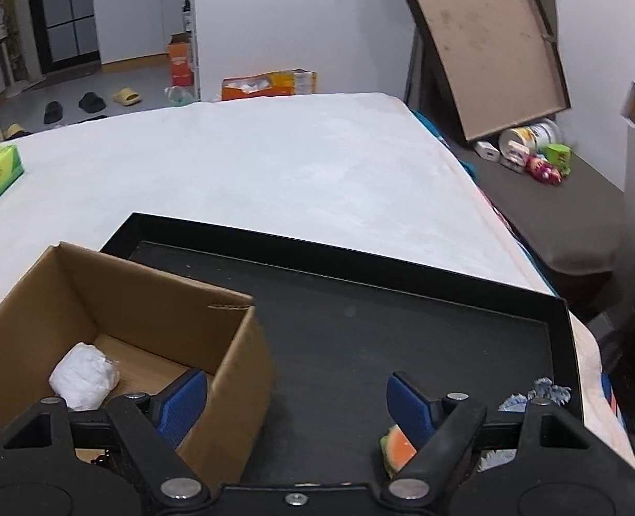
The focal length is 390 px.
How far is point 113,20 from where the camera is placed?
2.046m

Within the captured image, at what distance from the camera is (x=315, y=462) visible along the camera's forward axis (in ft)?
0.751

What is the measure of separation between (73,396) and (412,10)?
719mm

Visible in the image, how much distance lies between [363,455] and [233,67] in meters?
1.542

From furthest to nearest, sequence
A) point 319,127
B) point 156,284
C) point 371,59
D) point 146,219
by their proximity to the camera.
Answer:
point 371,59 → point 319,127 → point 146,219 → point 156,284

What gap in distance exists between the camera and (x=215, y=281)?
33.2 cm

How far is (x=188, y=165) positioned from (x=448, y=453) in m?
0.505

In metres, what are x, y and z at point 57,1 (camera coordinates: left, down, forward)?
(2.061, -2.162, 2.109)

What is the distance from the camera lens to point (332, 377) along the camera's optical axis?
275 millimetres

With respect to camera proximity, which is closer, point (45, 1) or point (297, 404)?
point (297, 404)

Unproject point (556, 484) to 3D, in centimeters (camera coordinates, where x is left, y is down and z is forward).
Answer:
(-4.2, 3.8, 4.9)

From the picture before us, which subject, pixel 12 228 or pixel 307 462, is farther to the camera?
pixel 12 228

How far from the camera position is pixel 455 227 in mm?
418

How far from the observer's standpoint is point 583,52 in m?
0.676

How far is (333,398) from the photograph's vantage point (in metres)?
0.263

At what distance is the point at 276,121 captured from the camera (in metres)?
0.595

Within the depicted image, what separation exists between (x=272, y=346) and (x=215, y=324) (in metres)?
0.085

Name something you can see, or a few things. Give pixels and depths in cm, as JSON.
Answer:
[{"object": "black tray", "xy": [390, 315], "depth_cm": 31.5}]
